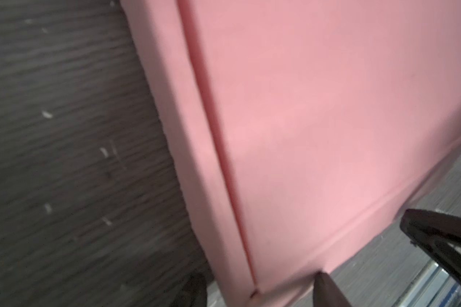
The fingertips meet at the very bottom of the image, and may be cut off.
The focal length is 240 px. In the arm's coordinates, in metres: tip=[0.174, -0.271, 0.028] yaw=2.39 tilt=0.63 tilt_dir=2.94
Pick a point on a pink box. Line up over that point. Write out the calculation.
Pink box: at (317, 53)
Where the gripper would land: (231, 263)
Error right in the picture ≈ 0.003 m
Error up in the picture ≈ 0.078 m
Picture right, in the arm's axes = (cos(yaw), sin(yaw)) = (cos(2.39), sin(2.39)) = (-0.731, 0.683)
Picture up, in the arm's axes = (-sin(yaw), cos(yaw)) = (-0.683, -0.731)
Move = error right * picture right + error up * picture up = 0.003 * (-0.731, 0.683) + 0.078 * (-0.683, -0.731) = (-0.055, -0.055) m
Target = tip + move = (0.174, -0.271) + (-0.055, -0.055) = (0.119, -0.326) m
Length of the move = sqrt((-0.055)^2 + (-0.055)^2) = 0.078 m
Lined up to begin with (within 0.02 m)? 0.078 >= 0.02, so no
